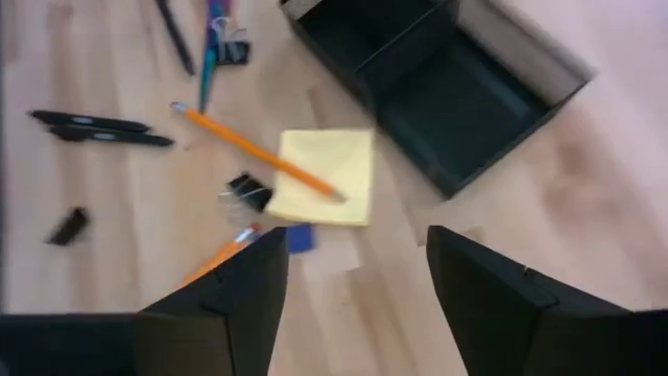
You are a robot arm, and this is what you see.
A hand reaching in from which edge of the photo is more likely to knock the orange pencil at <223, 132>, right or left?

left

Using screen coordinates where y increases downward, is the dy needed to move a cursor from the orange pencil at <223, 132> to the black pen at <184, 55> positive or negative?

negative

